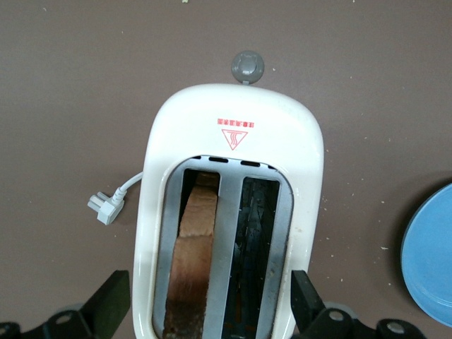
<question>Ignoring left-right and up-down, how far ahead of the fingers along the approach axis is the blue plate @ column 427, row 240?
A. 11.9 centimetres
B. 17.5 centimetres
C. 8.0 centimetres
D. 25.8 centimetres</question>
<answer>B</answer>
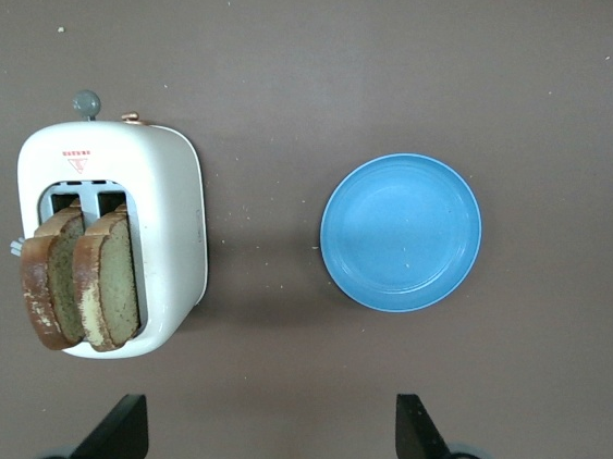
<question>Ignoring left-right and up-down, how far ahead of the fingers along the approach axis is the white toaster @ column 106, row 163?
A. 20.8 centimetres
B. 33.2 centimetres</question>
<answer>A</answer>
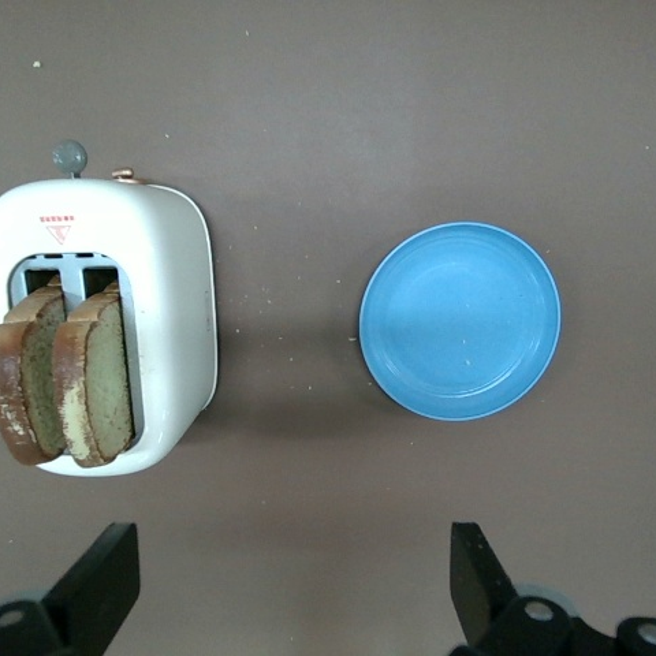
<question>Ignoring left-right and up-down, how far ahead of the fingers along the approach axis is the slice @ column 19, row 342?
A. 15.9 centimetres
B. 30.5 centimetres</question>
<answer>A</answer>
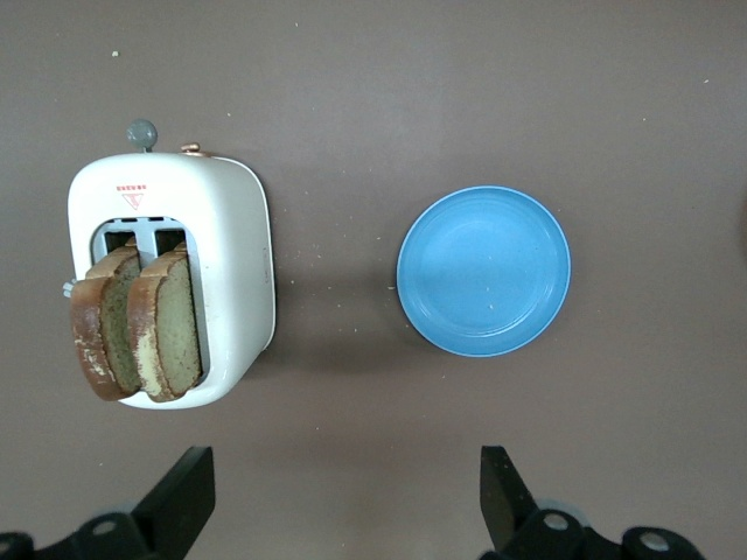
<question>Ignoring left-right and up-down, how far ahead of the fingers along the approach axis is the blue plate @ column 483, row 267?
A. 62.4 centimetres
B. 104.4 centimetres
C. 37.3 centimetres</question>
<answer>C</answer>
